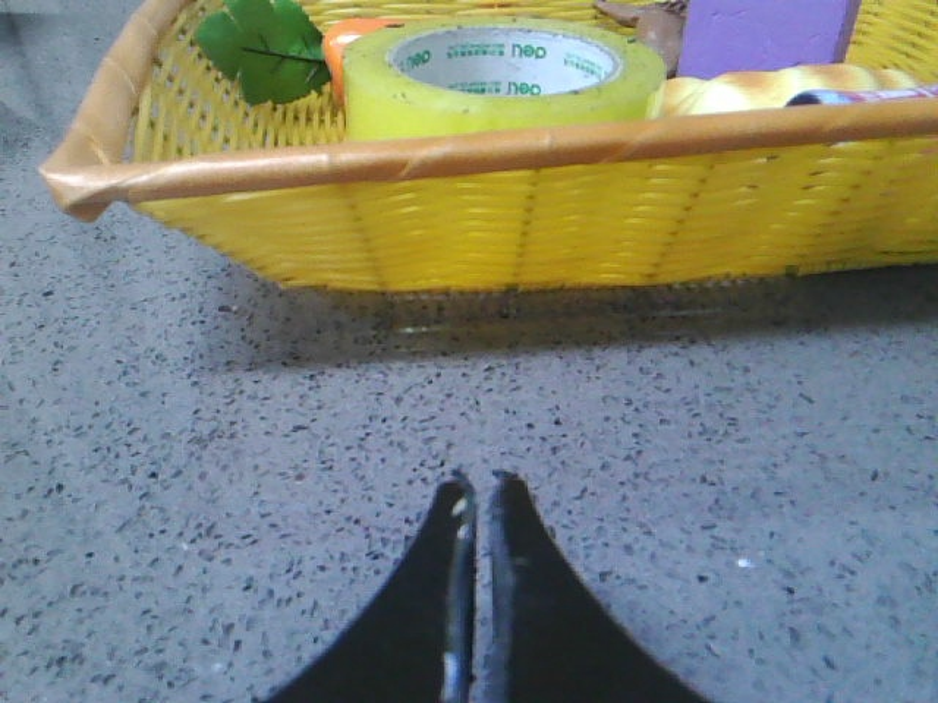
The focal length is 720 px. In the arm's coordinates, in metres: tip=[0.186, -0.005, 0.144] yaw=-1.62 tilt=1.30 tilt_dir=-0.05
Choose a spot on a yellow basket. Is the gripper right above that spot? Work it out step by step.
Yellow basket: at (484, 198)
Going straight down, the gripper lands at: (485, 659)
Gap right in the image ≈ 0.005 m
Gap up in the image ≈ 0.088 m
Image right, in the arm's axes = (cos(yaw), sin(yaw)) = (cos(-1.62), sin(-1.62)) = (-0.049, -0.999)
Image up, in the arm's axes = (-sin(yaw), cos(yaw)) = (0.999, -0.049)
Move = gap right * image right + gap up * image up = 0.005 * (-0.049, -0.999) + 0.088 * (0.999, -0.049) = (0.088, -0.009) m
Target = tip + move = (0.186, -0.005) + (0.088, -0.009) = (0.274, -0.014) m
Distance to move = sqrt(0.088^2 + (-0.009)^2) = 0.088 m
Lined up (within 0.02 m)? 0.088 >= 0.02, so no
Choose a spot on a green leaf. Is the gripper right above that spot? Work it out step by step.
Green leaf: at (263, 43)
Going straight down, the gripper lands at: (485, 659)
Gap right in the image ≈ -0.086 m
Gap up in the image ≈ 0.254 m
Image right, in the arm's axes = (cos(yaw), sin(yaw)) = (cos(-1.62), sin(-1.62)) = (-0.049, -0.999)
Image up, in the arm's axes = (-sin(yaw), cos(yaw)) = (0.999, -0.049)
Move = gap right * image right + gap up * image up = -0.086 * (-0.049, -0.999) + 0.254 * (0.999, -0.049) = (0.258, 0.073) m
Target = tip + move = (0.186, -0.005) + (0.258, 0.073) = (0.444, 0.068) m
Distance to move = sqrt(0.258^2 + 0.073^2) = 0.268 m
Lined up (within 0.02 m)? 0.268 >= 0.02, so no
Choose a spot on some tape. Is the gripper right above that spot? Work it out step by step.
Tape: at (493, 72)
Going straight down, the gripper lands at: (485, 659)
Gap right in the image ≈ 0.013 m
Gap up in the image ≈ 0.223 m
Image right, in the arm's axes = (cos(yaw), sin(yaw)) = (cos(-1.62), sin(-1.62)) = (-0.049, -0.999)
Image up, in the arm's axes = (-sin(yaw), cos(yaw)) = (0.999, -0.049)
Move = gap right * image right + gap up * image up = 0.013 * (-0.049, -0.999) + 0.223 * (0.999, -0.049) = (0.222, -0.024) m
Target = tip + move = (0.186, -0.005) + (0.222, -0.024) = (0.408, -0.029) m
Distance to move = sqrt(0.222^2 + (-0.024)^2) = 0.223 m
Lined up (within 0.02 m)? 0.223 >= 0.02, so no
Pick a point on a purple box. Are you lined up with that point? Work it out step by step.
Purple box: at (770, 34)
Going straight down, the gripper lands at: (485, 659)
Gap right in the image ≈ 0.126 m
Gap up in the image ≈ 0.231 m
Image right, in the arm's axes = (cos(yaw), sin(yaw)) = (cos(-1.62), sin(-1.62)) = (-0.049, -0.999)
Image up, in the arm's axes = (-sin(yaw), cos(yaw)) = (0.999, -0.049)
Move = gap right * image right + gap up * image up = 0.126 * (-0.049, -0.999) + 0.231 * (0.999, -0.049) = (0.225, -0.137) m
Target = tip + move = (0.186, -0.005) + (0.225, -0.137) = (0.411, -0.142) m
Distance to move = sqrt(0.225^2 + (-0.137)^2) = 0.263 m
Lined up (within 0.02 m)? 0.263 >= 0.02, so no
